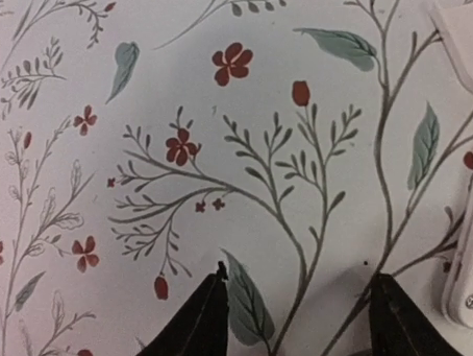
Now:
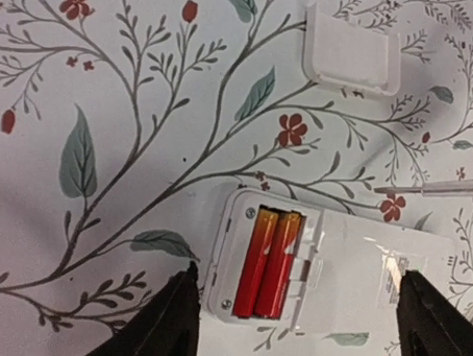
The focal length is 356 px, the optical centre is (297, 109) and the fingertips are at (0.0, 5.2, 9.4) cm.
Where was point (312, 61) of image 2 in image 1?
[466, 71]
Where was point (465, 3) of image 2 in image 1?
out of view
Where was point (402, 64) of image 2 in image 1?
out of view
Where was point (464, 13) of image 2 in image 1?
out of view
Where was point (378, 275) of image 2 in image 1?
out of view
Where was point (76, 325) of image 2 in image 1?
out of view
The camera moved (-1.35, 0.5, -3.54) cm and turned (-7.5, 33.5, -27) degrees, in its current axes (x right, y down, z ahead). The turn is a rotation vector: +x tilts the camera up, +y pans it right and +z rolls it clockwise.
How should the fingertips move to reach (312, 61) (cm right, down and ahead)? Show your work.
Same point in image 1: (466, 71)
Lens distortion: too large to triangulate
Depth by eye ≈ 15.7 cm
Right of the camera = (x - centre x) * depth / focal length = (312 - 297) * 15.7 / 356 = 0.7 cm
Down from the camera = (y - centre y) * depth / focal length = (61 - 109) * 15.7 / 356 = -2.1 cm
Offset = (right, down, depth) - fingertips = (0.7, -2.1, 15.7) - (0.0, 5.2, 9.4) = (0.7, -7.3, 6.3) cm
Would closing now pinch that exact spot? no
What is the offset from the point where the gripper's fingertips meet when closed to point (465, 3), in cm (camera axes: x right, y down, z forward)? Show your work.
Same point in image 1: out of view, so can't triangulate
Depth by eye ≈ 25.0 cm
Right of the camera ≈ 13.1 cm
Down from the camera ≈ -8.3 cm
Offset = (right, down, depth) - fingertips = (13.1, -8.3, 25.0) - (0.0, 5.2, 9.4) = (13.1, -13.5, 15.6) cm
Would closing now pinch that exact spot? no
